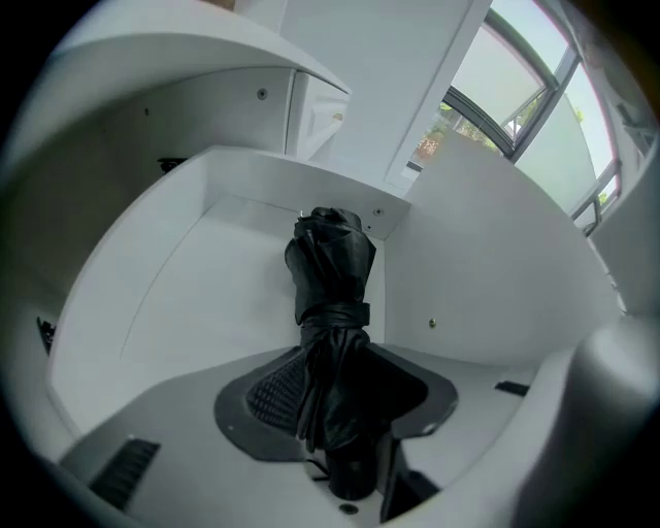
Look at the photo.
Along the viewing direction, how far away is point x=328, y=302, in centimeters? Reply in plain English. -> The distance from the camera to point x=328, y=302 is 10.7cm.
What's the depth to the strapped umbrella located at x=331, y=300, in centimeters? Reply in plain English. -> Looking through the camera, the strapped umbrella located at x=331, y=300 is about 10.7cm away.
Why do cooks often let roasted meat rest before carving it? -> Resting lets the juices settle so that less is lost when the meat is cut.
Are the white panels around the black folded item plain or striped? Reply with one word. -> Plain
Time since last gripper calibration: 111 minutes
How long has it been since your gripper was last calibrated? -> My gripper was last calibrated 111 minutes ago.
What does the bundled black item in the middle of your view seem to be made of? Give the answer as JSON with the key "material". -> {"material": "fabric"}
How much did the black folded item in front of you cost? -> Can't tell from the photo.
